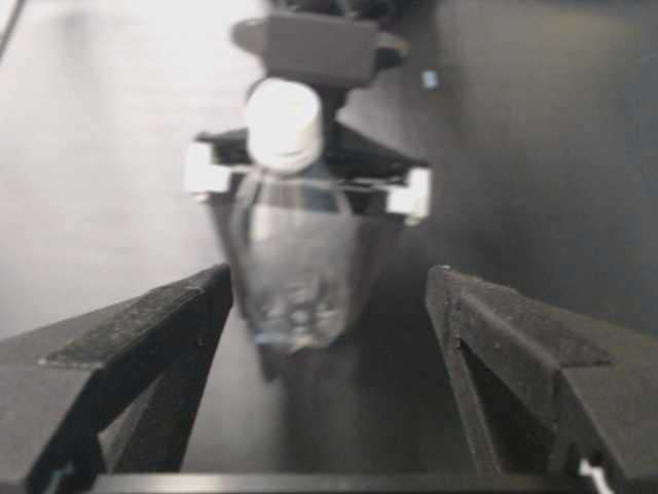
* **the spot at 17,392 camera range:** 8cm.
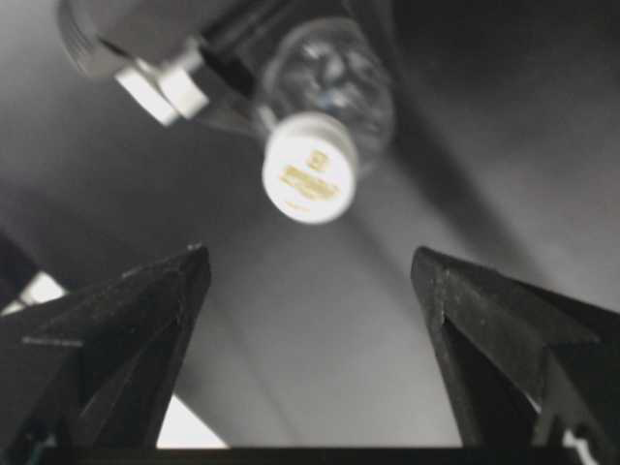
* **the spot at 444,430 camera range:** 49cm.
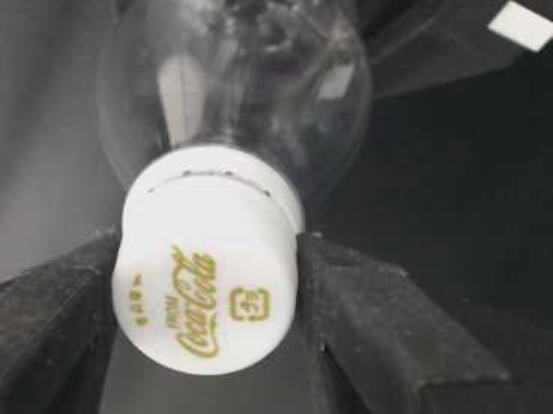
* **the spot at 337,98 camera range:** 22cm.
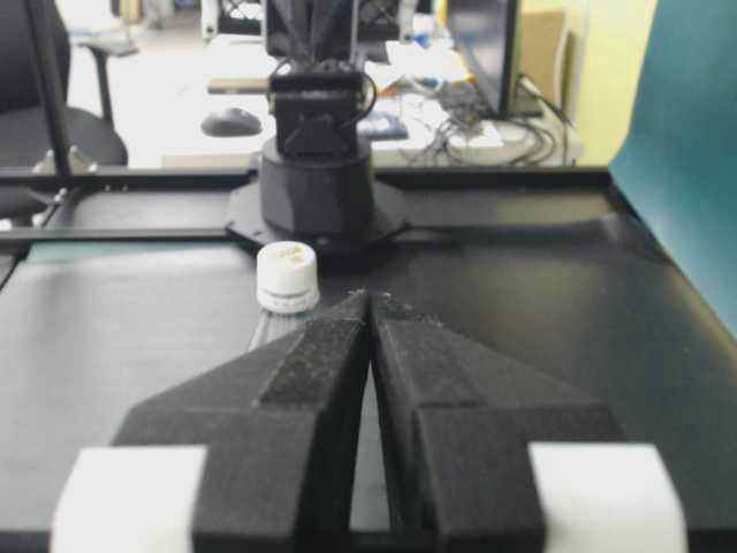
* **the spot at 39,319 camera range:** 57cm.
